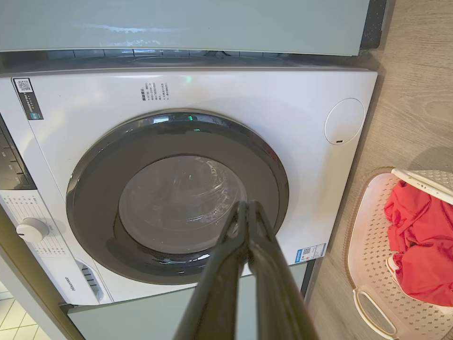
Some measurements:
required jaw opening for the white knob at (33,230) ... 2 inches
